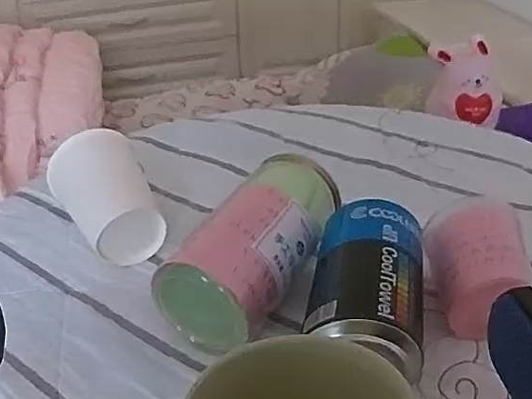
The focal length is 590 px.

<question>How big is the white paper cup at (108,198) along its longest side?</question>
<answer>I'd guess 104 millimeters.</answer>
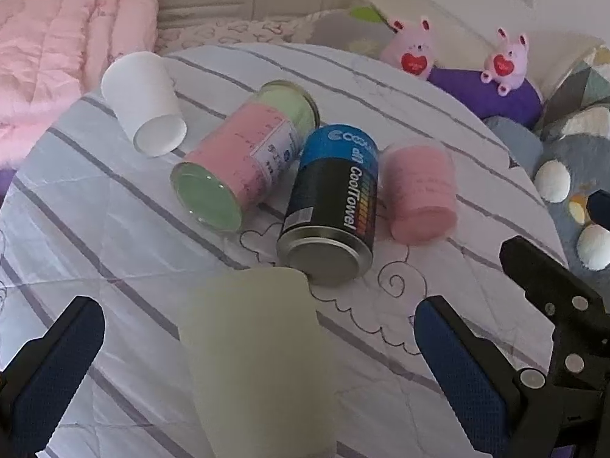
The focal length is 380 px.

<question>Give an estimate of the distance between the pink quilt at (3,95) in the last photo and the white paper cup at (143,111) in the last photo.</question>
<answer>Straight line: 625 millimeters.</answer>
